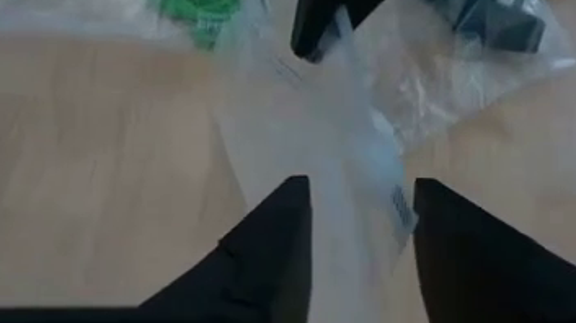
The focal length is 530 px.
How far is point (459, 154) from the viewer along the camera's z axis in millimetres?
296

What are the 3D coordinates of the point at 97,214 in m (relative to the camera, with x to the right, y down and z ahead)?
(-0.086, 0.023, 0.245)

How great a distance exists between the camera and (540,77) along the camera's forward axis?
332 mm

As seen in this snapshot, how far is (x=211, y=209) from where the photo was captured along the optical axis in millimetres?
256

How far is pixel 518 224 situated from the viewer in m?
0.284

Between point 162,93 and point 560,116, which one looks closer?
point 162,93

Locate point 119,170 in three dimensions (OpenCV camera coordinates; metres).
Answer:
(-0.079, 0.004, 0.256)

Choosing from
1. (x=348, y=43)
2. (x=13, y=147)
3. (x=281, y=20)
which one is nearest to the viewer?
(x=348, y=43)

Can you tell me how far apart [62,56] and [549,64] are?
11.62 inches

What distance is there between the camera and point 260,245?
0.076 meters

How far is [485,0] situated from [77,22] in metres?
0.243

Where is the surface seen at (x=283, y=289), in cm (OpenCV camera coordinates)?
(-0.1, 1.7, 7.2)

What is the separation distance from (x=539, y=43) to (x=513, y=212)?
0.394 feet

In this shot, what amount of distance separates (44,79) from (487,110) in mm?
247

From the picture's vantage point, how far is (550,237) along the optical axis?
0.285 meters

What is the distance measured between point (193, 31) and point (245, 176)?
89mm

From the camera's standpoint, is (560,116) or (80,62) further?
(560,116)

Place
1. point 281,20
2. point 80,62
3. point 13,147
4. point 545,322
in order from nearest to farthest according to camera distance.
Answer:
point 545,322 < point 13,147 < point 80,62 < point 281,20

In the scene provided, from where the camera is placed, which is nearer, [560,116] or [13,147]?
[13,147]

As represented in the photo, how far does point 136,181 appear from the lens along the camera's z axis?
0.255 metres

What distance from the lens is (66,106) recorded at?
26.4cm

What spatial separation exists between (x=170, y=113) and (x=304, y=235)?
0.650 ft

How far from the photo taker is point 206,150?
26.8 centimetres
